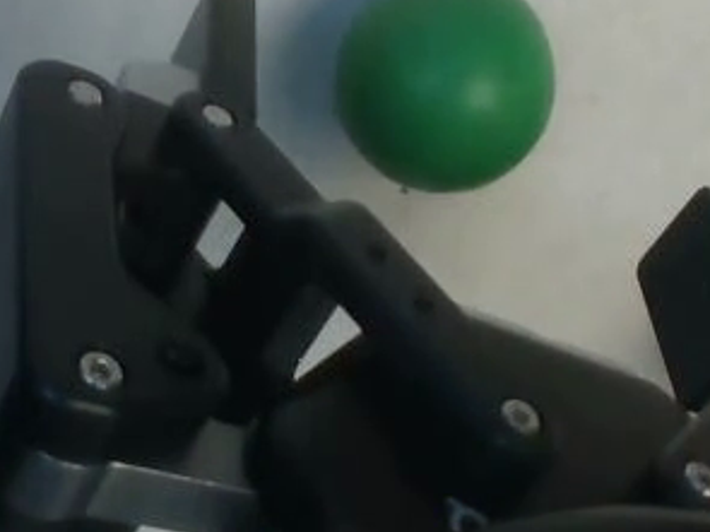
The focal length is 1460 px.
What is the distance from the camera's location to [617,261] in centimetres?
35.5

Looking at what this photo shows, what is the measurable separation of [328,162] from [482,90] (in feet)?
0.201

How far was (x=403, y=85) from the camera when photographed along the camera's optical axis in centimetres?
27.7

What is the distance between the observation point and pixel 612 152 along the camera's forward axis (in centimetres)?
33.7

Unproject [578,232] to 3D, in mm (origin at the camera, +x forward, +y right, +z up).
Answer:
(349, 53, 8)

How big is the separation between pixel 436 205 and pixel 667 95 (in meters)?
0.056

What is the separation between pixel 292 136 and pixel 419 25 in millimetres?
56

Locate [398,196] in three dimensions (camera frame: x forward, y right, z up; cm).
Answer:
(33.6, 1.0, 1.6)

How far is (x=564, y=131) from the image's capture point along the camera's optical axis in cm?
33.2

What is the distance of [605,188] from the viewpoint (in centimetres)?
34.3

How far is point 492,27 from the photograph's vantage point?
275mm

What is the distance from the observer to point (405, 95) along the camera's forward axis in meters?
0.277

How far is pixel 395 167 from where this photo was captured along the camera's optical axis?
291 millimetres

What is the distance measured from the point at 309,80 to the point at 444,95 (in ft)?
0.161

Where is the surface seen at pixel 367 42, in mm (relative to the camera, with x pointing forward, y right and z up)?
(282, 2, 43)

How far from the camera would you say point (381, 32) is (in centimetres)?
28.0
